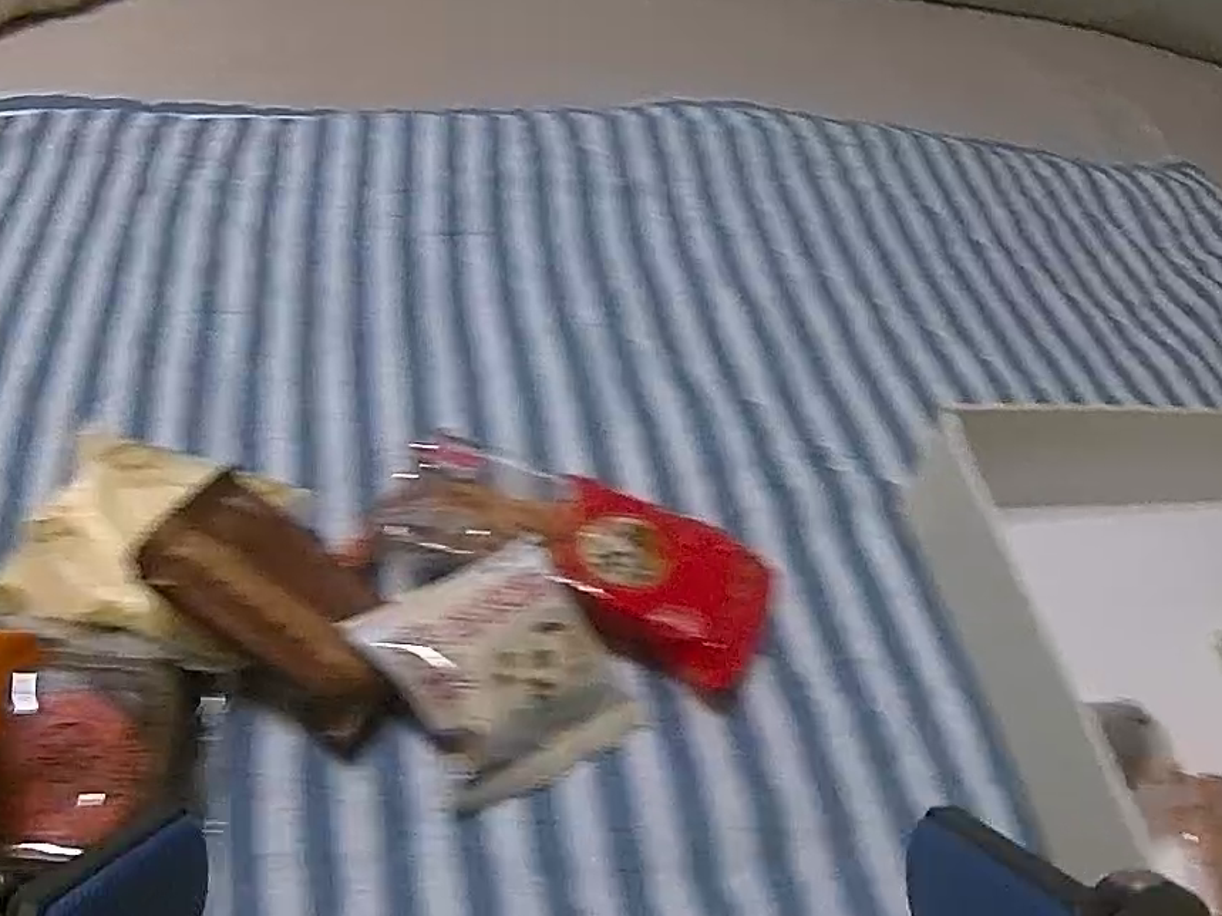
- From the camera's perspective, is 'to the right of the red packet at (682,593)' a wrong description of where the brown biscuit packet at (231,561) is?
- yes
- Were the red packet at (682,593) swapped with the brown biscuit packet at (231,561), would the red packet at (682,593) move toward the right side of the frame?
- no
